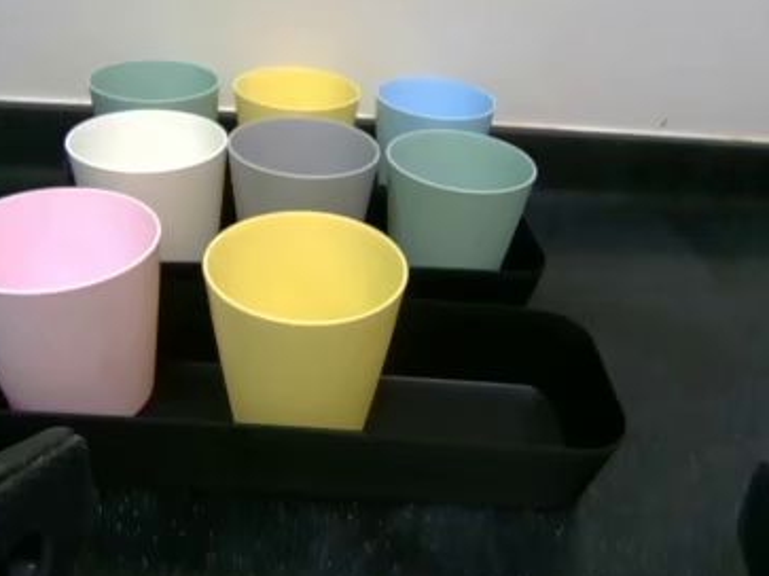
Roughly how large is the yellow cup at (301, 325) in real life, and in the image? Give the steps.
True size ≈ 9.1 cm
Endpoints: (295, 423), (309, 212)
Size in the image = √((309 - 295)² + (423 - 212)²) = 211 px
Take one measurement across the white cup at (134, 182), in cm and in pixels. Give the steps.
True size ≈ 6.9 cm
Endpoints: (75, 177), (221, 191)
Size in the image = √((221 - 75)² + (191 - 177)²) = 147 px
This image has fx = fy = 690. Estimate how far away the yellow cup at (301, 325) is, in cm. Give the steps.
Depth = focal length · true size / size in the image = 690 · 9.1 / 211 = 29.8 cm
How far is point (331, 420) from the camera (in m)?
0.28
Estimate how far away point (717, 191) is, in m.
0.60
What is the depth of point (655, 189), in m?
0.59
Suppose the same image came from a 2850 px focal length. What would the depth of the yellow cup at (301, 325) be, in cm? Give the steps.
Depth = focal length · true size / size in the image = 2850 · 9.1 / 211 = 122.9 cm
